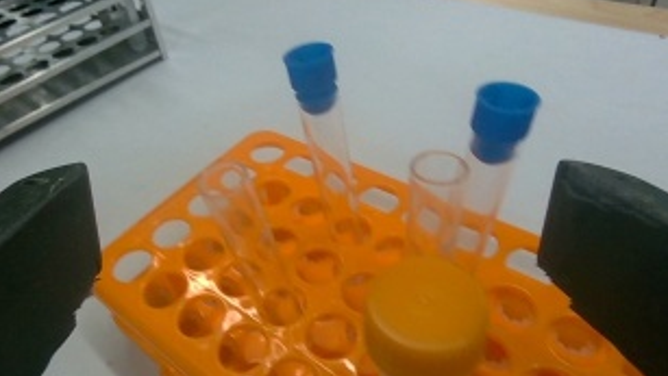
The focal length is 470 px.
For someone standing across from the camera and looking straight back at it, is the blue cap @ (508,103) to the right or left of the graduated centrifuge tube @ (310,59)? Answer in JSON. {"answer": "left"}
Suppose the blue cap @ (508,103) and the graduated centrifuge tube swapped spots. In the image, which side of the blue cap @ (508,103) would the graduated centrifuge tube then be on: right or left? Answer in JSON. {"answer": "right"}
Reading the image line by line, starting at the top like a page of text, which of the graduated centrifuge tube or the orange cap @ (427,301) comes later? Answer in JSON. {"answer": "the orange cap"}
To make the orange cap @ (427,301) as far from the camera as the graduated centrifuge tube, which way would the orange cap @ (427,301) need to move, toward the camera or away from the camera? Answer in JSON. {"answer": "away from the camera"}
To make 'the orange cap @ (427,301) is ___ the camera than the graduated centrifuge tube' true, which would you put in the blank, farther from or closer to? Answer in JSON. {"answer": "closer to"}
